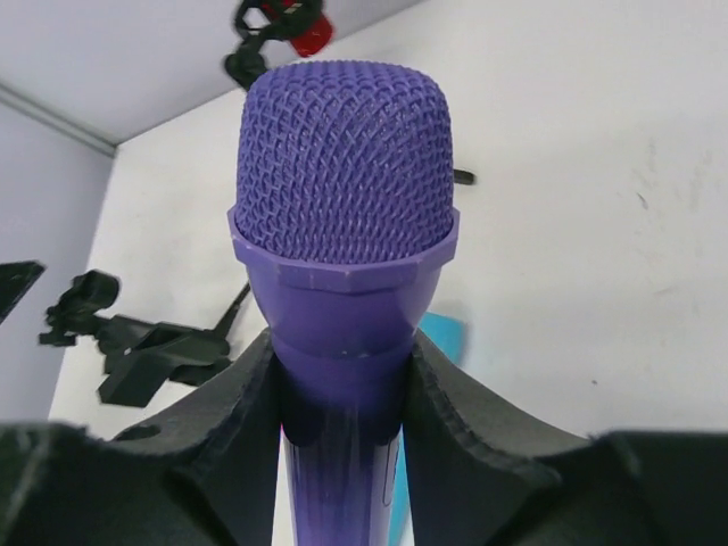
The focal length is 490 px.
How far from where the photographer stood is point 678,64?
382mm

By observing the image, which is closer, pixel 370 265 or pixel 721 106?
pixel 370 265

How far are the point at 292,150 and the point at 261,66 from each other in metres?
0.302

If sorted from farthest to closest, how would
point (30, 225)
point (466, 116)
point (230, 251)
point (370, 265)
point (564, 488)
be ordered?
point (30, 225) > point (230, 251) > point (466, 116) > point (370, 265) > point (564, 488)

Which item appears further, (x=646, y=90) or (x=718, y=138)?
(x=646, y=90)

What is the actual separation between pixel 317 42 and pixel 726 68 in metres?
0.307

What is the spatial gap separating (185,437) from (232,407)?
0.050 ft

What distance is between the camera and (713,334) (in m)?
0.313

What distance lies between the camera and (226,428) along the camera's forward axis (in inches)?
2.91

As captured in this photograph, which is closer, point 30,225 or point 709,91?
point 709,91

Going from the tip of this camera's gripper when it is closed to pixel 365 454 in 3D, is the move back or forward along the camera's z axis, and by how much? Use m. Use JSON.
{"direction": "back", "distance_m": 0.023}

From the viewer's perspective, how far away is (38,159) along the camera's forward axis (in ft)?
2.672

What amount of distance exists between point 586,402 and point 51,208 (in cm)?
86.9

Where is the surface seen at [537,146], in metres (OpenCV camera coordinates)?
(0.147, -0.109, 0.423)

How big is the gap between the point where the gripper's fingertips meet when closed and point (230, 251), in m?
0.485

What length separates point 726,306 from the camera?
315mm

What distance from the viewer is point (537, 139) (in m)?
0.425

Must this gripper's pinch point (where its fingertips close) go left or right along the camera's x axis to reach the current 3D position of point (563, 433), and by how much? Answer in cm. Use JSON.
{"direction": "right", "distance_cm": 3.6}

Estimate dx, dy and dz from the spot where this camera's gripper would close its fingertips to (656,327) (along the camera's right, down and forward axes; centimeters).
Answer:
(20.1, 1.8, 18.1)

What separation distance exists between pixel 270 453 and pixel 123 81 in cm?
81.8

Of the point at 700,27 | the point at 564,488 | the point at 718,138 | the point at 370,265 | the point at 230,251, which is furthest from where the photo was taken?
the point at 230,251

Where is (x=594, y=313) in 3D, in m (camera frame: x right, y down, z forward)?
(0.163, 0.028, 0.354)

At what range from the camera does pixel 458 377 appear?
0.332 feet

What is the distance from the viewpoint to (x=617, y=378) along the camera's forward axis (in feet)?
1.094

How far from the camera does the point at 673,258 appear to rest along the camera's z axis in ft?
1.115

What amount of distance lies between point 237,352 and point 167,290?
182 mm

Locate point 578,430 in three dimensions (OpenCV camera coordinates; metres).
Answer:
(0.145, 0.107, 0.336)
